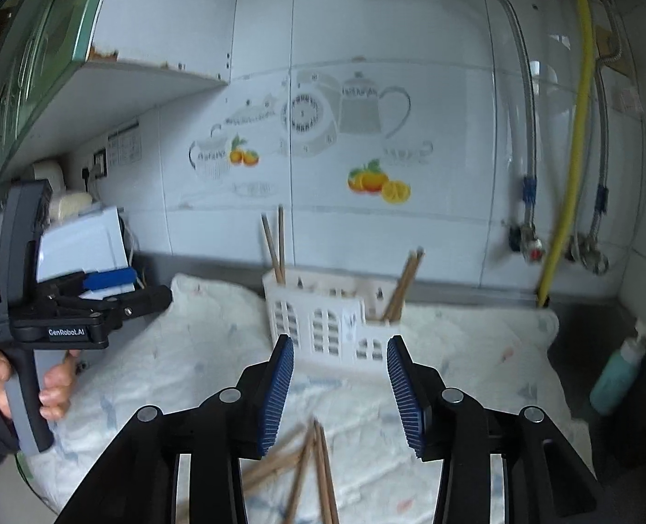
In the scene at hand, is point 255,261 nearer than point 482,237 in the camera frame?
No

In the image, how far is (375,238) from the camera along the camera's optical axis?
0.461 metres

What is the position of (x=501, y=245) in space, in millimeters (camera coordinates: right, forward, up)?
(287, 394, 29)

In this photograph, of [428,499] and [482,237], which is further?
[482,237]

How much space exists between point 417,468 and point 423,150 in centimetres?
42.8

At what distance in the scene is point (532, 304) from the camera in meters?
0.381

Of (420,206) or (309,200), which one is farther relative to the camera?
(309,200)

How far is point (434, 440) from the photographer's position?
2.31 inches

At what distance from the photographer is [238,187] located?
506 mm

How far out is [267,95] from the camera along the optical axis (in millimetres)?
427

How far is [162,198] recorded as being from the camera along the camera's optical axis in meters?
0.577

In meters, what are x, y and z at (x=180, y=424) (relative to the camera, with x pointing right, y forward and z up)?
(-0.042, 0.065, -0.047)

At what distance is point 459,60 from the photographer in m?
0.314

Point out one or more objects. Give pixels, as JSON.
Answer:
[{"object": "yellow hose", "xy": [577, 142]}]

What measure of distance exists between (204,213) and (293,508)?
53.5cm

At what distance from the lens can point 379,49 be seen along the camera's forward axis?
1.138 feet

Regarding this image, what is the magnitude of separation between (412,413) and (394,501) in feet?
0.805

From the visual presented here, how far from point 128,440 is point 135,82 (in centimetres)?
47.4
